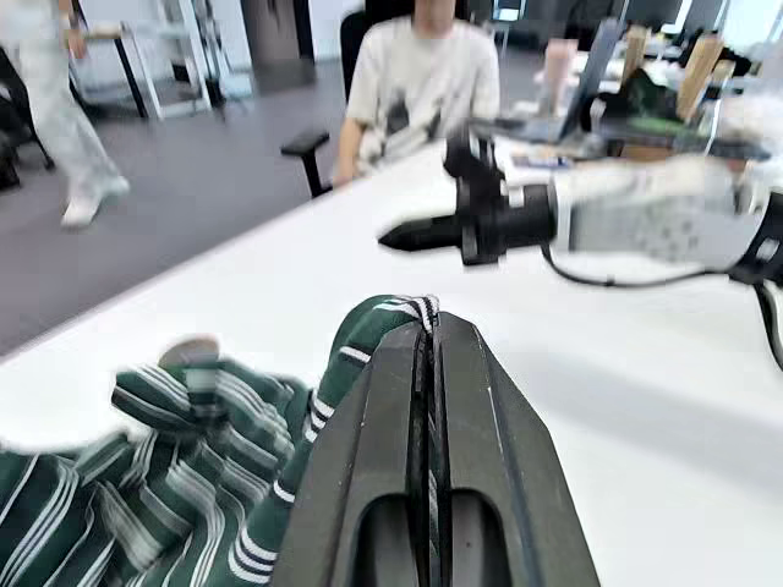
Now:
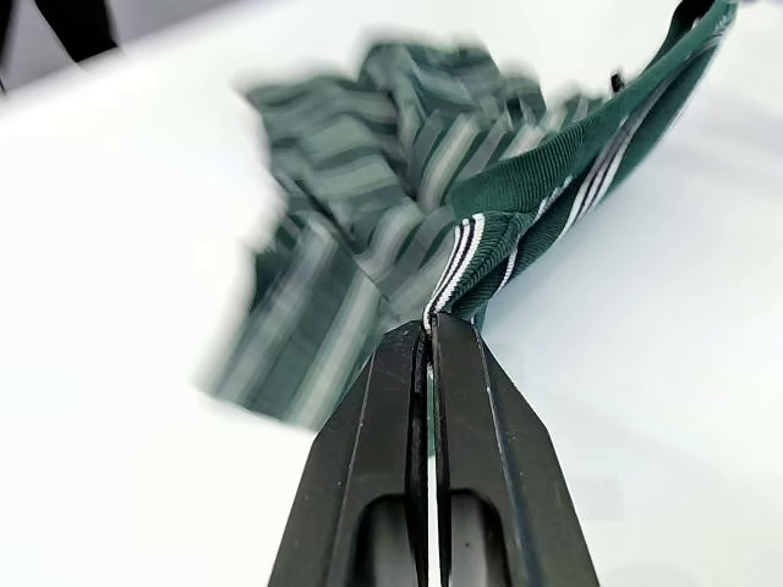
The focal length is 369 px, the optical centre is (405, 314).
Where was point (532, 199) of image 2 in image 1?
moved
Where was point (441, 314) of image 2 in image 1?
on the gripper
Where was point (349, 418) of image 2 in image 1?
on the gripper
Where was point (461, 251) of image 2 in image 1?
moved
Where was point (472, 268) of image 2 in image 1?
moved
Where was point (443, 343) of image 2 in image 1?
on the gripper
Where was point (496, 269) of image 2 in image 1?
moved
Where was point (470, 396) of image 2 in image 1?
on the gripper
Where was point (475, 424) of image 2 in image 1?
on the gripper
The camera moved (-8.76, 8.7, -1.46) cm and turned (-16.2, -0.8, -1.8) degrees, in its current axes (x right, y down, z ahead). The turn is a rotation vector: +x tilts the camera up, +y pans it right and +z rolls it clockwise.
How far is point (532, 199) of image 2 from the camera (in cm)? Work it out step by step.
Same point in image 1: it moved, so can't triangulate
Estimated depth ≈ 11.5 cm
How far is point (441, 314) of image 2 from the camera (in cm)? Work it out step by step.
Same point in image 1: it moves with the camera, so can't triangulate
Estimated depth ≈ 8.9 cm
